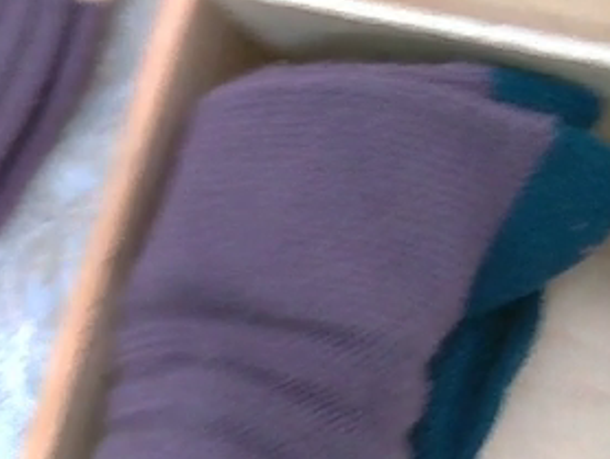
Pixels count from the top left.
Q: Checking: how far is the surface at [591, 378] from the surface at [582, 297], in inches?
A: 0.6in
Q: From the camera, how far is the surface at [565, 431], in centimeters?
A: 17.8cm
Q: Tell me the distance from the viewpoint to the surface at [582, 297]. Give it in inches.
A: 7.1in
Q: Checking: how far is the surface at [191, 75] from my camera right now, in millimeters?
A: 162mm
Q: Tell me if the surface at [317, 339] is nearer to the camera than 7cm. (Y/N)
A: N
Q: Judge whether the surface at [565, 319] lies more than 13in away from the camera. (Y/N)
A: N
